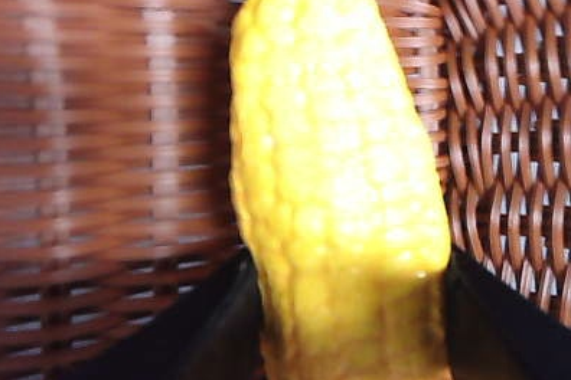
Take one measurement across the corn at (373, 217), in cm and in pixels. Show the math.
Physical size ≈ 3.8 cm
Edge pixels: (243, 239), (444, 206)
Size in pixels = √((444 - 243)² + (239 - 206)²) = 204 px
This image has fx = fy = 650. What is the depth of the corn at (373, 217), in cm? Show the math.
Distance from the camera = focal length × physical size / size in pixels = 650 × 3.8 / 204 = 12.1 cm
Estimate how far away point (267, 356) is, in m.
0.126
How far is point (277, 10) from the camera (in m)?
0.121
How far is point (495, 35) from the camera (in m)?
0.178
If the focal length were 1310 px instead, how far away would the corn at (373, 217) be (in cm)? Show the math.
Distance from the camera = focal length × physical size / size in pixels = 1310 × 3.8 / 204 = 24.4 cm
